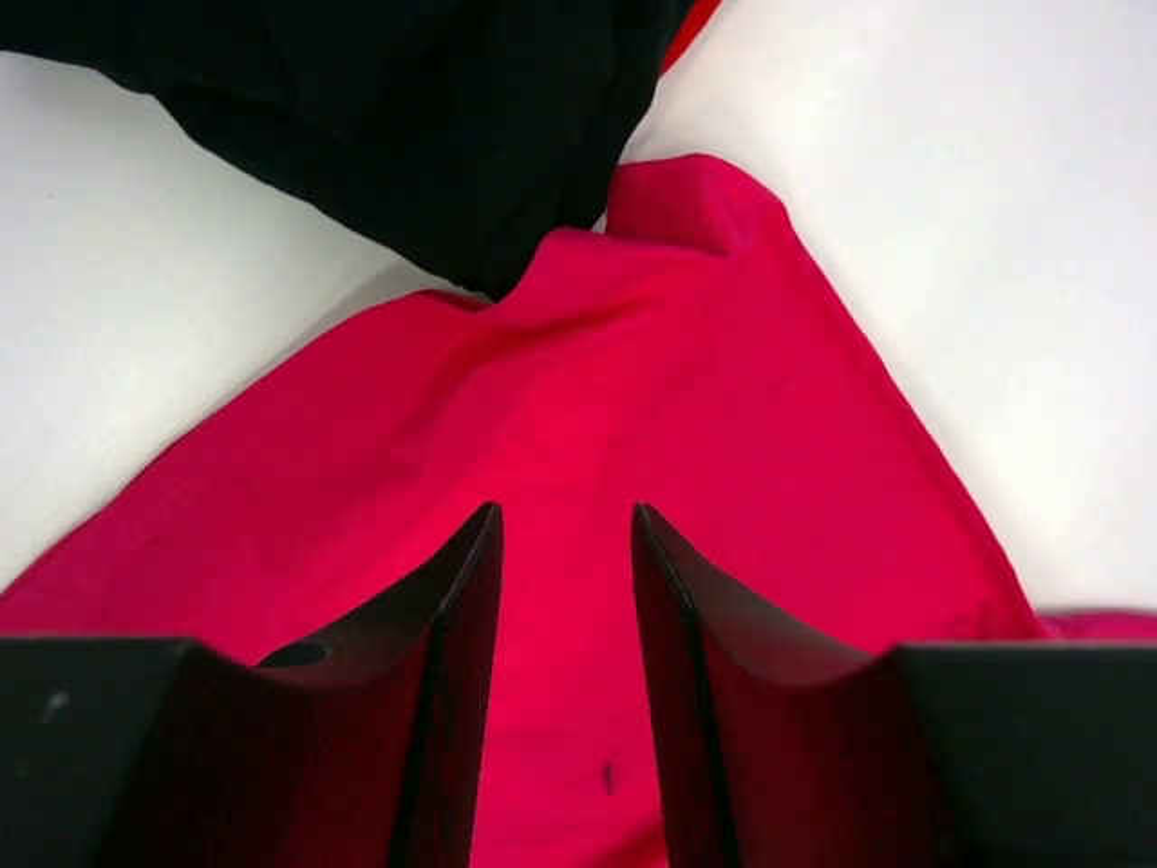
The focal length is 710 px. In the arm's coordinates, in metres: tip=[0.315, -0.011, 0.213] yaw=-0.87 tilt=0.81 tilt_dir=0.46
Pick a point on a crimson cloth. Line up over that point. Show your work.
Crimson cloth: pixel (677, 362)
Where the gripper would land: (470, 436)
Error right in the image ≈ 0.103 m
Error up in the image ≈ 0.035 m
Image right, in the arm's axes = (cos(yaw), sin(yaw)) = (cos(-0.87), sin(-0.87)) = (0.645, -0.764)
Image up, in the arm's axes = (-sin(yaw), cos(yaw)) = (0.764, 0.645)
Move = error right · image right + error up · image up = 0.103 · (0.645, -0.764) + 0.035 · (0.764, 0.645) = (0.093, -0.056) m
Target = tip + move = (0.315, -0.011) + (0.093, -0.056) = (0.408, -0.067) m
Length of the move = √(0.093² + (-0.056)²) = 0.109 m
Already lined up (within 0.02 m)? 0.109 ≥ 0.02, so no
